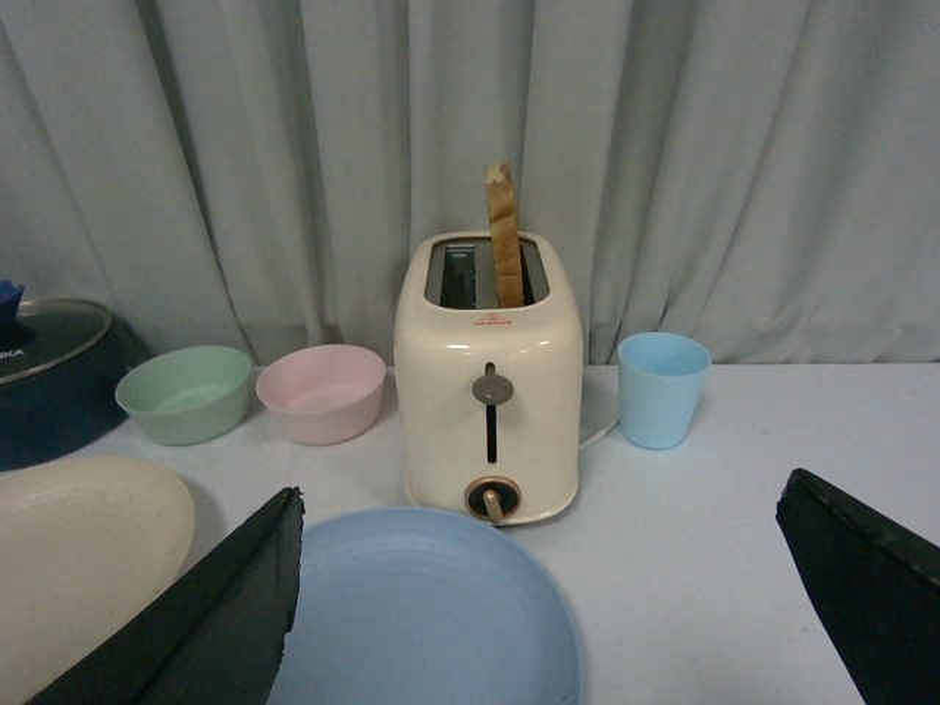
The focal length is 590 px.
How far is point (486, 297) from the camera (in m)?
0.425
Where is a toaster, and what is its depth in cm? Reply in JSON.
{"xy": [488, 375], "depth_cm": 34.7}
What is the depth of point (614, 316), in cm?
58.3
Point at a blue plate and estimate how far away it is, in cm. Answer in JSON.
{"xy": [426, 608], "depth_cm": 36.9}
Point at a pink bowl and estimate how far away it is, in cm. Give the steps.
Pixel: (320, 392)
Endpoints: (257, 395), (381, 395)
Apparent size = 381 − 257 = 124 px
Physical size ≈ 11.0 cm
Depth = focal length × physical size ÷ apparent size = 590 × 11.0 ÷ 124 = 52.3 cm
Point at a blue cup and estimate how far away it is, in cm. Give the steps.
Pixel: (667, 410)
Endpoints: (664, 332), (664, 448)
Apparent size = 448 − 332 = 116 px
Physical size ≈ 10.2 cm
Depth = focal length × physical size ÷ apparent size = 590 × 10.2 ÷ 116 = 51.9 cm
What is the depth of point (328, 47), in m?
0.432
